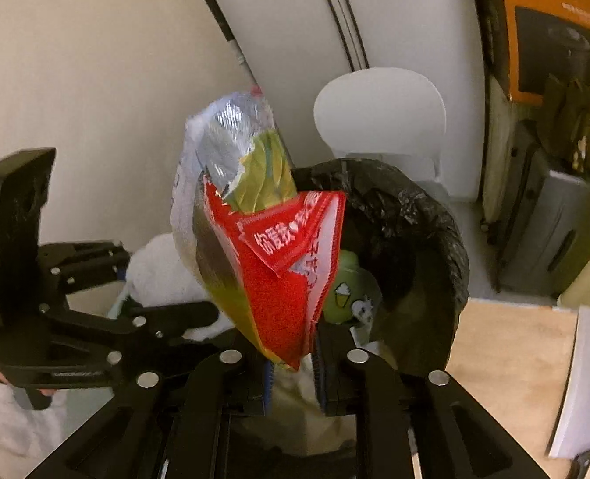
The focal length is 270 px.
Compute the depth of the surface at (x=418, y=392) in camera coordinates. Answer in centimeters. 6.6
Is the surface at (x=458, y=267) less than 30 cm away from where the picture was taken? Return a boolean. true
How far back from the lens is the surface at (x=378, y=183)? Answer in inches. 6.7
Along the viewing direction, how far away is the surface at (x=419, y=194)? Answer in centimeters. 15.3
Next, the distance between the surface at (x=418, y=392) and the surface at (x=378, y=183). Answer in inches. 5.3
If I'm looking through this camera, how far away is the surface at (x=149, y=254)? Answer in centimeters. 15.5
